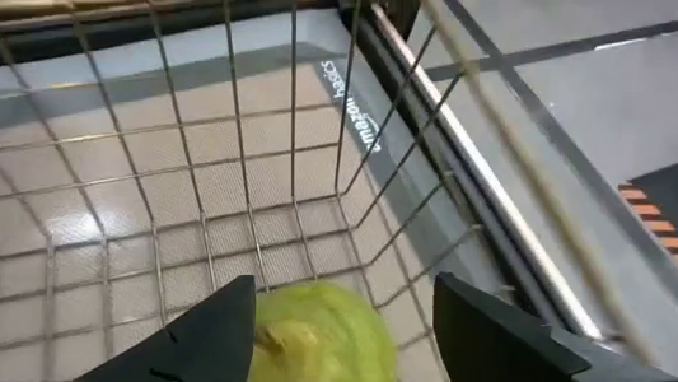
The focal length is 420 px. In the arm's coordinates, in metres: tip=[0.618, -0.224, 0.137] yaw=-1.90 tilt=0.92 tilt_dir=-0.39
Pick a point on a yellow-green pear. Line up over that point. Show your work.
Yellow-green pear: at (316, 369)
Going straight down, the gripper lands at: (331, 348)
Error right in the picture: about -0.006 m
Error up in the picture: about -0.008 m
Picture right, in the arm's axes = (cos(yaw), sin(yaw)) = (cos(-1.90), sin(-1.90)) = (-0.323, -0.946)
Picture up, in the arm's axes = (-sin(yaw), cos(yaw)) = (0.946, -0.323)
Move = error right * picture right + error up * picture up = -0.006 * (-0.323, -0.946) + (-0.008) * (0.946, -0.323) = (-0.006, 0.008) m
Goal = tip + move = (0.618, -0.224) + (-0.006, 0.008) = (0.612, -0.216) m
Distance to move = sqrt((-0.006)^2 + 0.008^2) = 0.010 m
Lined up before moving (within 0.02 m)? 0.010 < 0.02, so yes
